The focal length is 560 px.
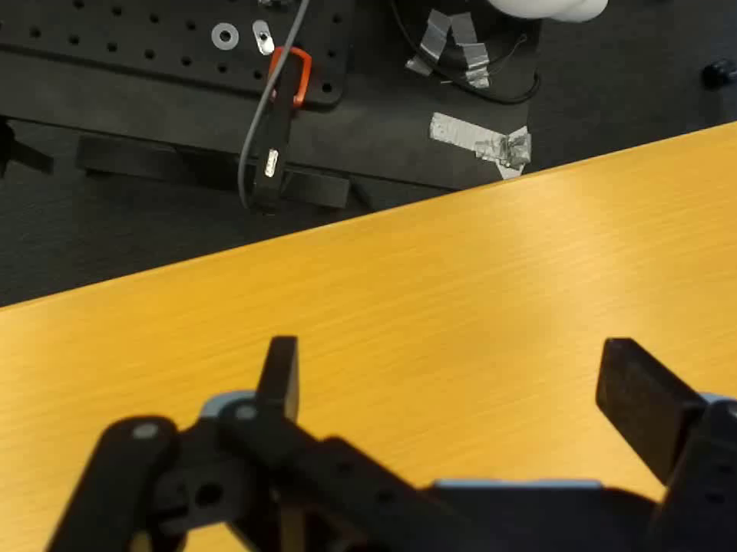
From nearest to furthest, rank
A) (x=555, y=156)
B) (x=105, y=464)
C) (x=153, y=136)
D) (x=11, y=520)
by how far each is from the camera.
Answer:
(x=105, y=464)
(x=11, y=520)
(x=153, y=136)
(x=555, y=156)

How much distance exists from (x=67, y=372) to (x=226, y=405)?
12.07 inches

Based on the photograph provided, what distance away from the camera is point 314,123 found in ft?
1.434

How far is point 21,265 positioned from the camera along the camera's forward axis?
1.090 meters

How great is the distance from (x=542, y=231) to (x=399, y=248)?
0.107m

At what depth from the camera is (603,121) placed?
4.345 ft

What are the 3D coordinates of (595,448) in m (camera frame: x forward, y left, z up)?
(0.431, -0.170, -0.130)

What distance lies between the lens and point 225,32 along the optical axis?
42.2cm

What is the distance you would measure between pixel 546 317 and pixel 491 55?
215mm

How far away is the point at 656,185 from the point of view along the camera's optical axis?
434mm

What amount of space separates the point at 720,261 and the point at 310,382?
0.324m

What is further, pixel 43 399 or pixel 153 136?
pixel 153 136

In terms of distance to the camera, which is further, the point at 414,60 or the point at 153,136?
the point at 414,60

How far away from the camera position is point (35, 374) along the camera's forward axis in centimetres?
36.4

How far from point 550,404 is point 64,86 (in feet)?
1.405

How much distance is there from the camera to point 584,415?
42.8 cm

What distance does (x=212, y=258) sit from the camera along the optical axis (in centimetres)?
38.6

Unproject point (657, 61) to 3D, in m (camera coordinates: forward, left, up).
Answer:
(1.353, -0.676, 0.504)

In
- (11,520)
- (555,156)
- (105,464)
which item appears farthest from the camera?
(555,156)

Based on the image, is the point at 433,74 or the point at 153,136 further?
the point at 433,74

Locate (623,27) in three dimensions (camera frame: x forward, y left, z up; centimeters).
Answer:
(134.3, -59.4, 58.0)

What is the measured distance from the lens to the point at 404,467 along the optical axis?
0.407 metres

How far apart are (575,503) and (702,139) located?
1.439ft
